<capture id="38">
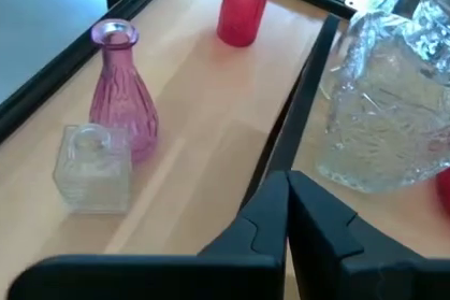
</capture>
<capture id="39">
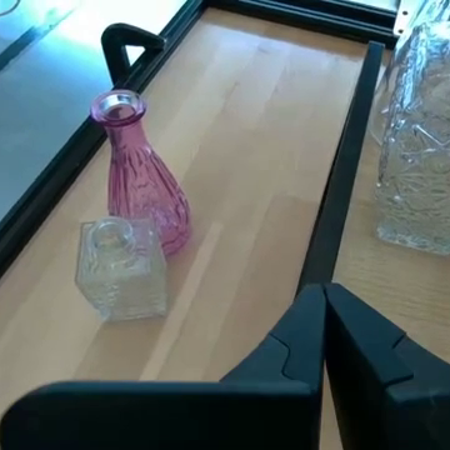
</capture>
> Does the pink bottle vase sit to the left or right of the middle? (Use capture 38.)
left
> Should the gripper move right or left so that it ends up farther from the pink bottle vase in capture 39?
right
